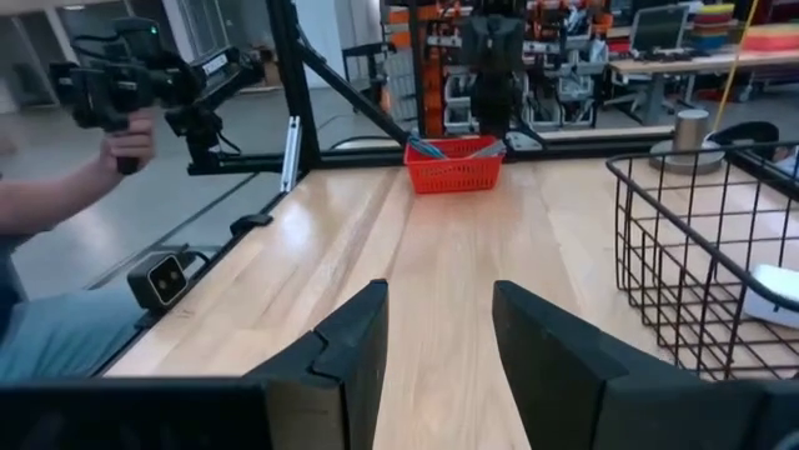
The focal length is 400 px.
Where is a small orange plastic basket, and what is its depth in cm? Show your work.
Location: (462, 174)
Endpoints: (409, 168), (501, 162)
Apparent size = √((501 − 409)² + (168 − 162)²) = 92 px
Real size ≈ 13.8 cm
Depth = focal length × real size ÷ apparent size = 400 × 13.8 ÷ 92 = 60.0 cm
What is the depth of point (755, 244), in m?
0.431
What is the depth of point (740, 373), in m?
0.292
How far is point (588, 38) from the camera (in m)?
2.032
